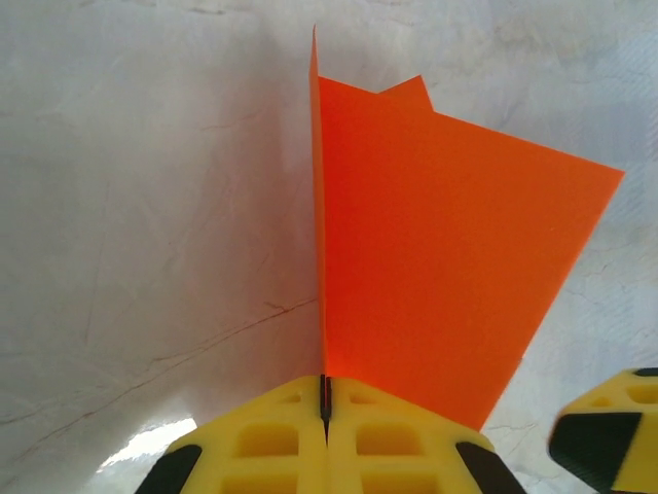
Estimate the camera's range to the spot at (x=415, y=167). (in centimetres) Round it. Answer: 11 cm.
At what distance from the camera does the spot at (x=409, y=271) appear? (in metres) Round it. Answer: 0.12 m.
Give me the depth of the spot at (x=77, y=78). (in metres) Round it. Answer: 0.08 m.
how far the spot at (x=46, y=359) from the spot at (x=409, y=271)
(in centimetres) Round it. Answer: 9 cm.
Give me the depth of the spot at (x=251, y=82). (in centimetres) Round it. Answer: 11 cm.
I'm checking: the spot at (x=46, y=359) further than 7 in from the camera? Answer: Nope.
